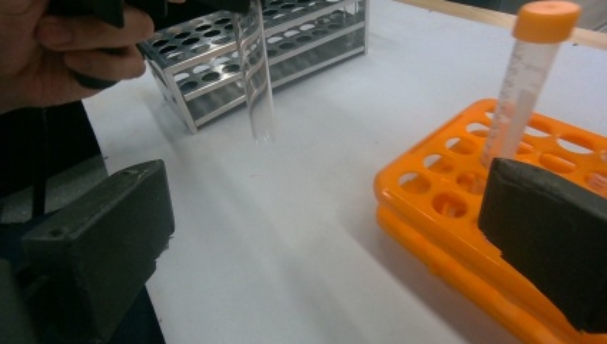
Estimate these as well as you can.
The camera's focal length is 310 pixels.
direct distance the orange rack seen at column 443, row 208–the point at column 581, row 224: 109 millimeters
farther of the point at column 447, row 102 and the orange rack seen at column 443, row 208: The point at column 447, row 102
the point at column 388, row 33 observed depth: 438 millimeters
farther one between the point at column 441, row 245 and the point at column 278, row 126: The point at column 278, row 126
camera-to-metal rack seen at column 287, row 43 distance: 347 millimeters
